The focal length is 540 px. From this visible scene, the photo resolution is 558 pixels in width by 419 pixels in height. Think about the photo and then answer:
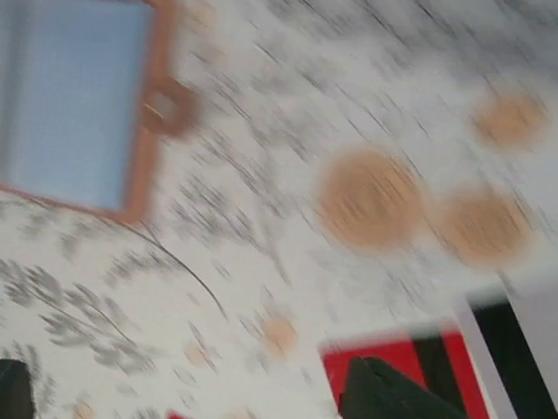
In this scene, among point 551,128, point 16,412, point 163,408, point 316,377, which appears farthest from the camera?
point 163,408

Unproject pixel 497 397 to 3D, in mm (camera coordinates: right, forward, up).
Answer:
(77, 211, -68)

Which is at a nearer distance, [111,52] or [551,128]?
[551,128]

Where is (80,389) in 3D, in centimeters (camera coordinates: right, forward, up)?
(-10.1, 26.1, -9.2)

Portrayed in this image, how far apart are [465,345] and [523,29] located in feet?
0.373

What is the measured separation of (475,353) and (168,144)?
14.8 cm

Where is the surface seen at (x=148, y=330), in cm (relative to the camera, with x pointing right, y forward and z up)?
(-6.2, 24.7, -5.7)

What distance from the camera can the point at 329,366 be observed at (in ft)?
0.742

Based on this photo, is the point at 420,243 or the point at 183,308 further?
the point at 183,308

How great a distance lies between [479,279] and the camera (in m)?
0.209

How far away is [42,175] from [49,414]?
0.128 m

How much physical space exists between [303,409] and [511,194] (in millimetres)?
117

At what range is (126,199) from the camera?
240 mm

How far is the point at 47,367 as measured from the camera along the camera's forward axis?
26.5cm

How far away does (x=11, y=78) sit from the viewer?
25.4cm

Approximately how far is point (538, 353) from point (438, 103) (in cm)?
9.5

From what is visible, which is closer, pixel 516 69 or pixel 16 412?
pixel 16 412

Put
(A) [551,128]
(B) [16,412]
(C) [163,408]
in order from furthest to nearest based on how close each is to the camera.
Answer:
(C) [163,408] > (A) [551,128] > (B) [16,412]

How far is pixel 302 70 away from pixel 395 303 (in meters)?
0.099

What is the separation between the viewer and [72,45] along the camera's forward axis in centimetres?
24.4

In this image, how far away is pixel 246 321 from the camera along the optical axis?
0.769ft

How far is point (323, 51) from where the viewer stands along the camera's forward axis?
0.710 feet

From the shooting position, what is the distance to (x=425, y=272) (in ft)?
0.701
